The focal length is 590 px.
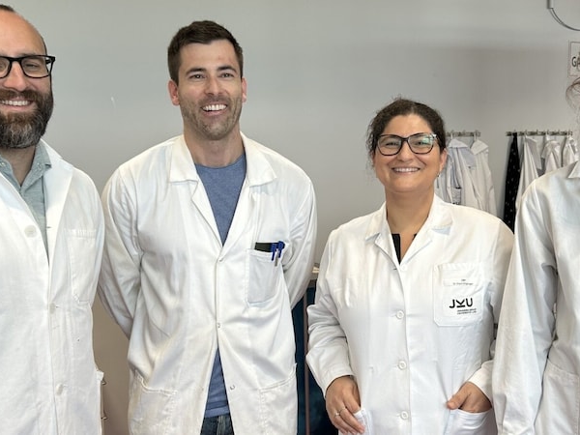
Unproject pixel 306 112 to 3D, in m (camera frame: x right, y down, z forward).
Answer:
(0.10, -0.61, 3.47)

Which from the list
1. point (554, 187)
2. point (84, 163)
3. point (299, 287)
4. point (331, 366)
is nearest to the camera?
point (554, 187)

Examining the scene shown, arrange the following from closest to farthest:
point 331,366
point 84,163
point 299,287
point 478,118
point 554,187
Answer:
1. point 554,187
2. point 331,366
3. point 299,287
4. point 84,163
5. point 478,118

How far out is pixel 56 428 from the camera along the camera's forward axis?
1.47 meters

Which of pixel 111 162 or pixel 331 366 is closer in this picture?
pixel 331 366

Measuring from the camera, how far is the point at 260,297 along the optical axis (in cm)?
185

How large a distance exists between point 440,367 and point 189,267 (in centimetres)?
78

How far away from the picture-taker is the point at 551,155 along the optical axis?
390cm

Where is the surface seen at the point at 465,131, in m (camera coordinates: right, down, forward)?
(1.15, -0.56, 3.86)

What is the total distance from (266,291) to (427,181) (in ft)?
1.98

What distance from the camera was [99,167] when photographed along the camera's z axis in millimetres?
3051

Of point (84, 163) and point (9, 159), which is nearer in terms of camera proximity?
point (9, 159)

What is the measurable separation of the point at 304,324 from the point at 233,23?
165cm

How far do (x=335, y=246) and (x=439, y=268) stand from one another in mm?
360

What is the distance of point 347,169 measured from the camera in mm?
3610

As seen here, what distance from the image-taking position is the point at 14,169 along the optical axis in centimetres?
155

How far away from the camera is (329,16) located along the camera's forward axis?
3454 mm

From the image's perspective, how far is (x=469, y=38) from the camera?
12.6 ft

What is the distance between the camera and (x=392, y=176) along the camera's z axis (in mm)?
1716

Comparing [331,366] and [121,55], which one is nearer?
[331,366]

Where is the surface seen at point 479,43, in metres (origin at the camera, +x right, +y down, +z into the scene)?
(1.25, -1.15, 3.87)

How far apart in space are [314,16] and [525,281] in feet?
7.74

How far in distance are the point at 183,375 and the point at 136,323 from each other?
257mm
